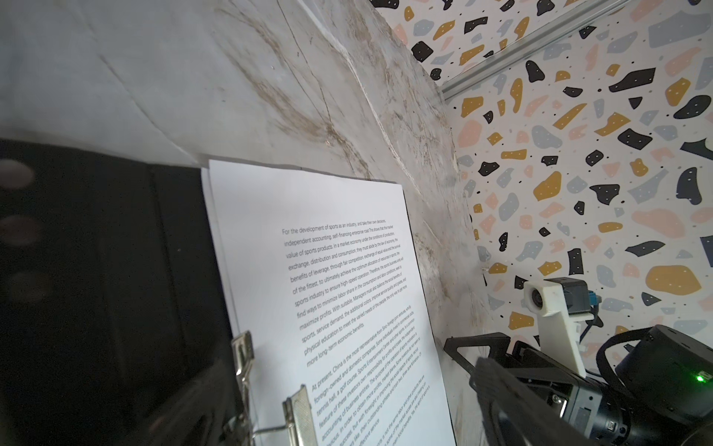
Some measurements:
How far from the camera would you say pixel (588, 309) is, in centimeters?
24.6
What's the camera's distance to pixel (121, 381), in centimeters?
8.0
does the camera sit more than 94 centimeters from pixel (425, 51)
no
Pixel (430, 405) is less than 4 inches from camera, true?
no
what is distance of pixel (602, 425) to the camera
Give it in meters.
0.231
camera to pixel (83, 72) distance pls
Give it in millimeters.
89
